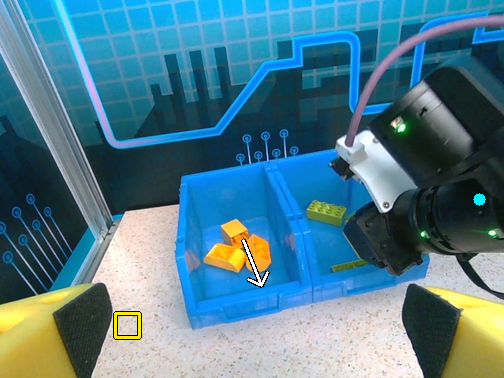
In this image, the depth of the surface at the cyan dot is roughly 188 mm.
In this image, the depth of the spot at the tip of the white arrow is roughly 445 mm.
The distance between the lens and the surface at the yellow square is 419 mm.
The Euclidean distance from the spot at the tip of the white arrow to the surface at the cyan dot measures 316 mm.
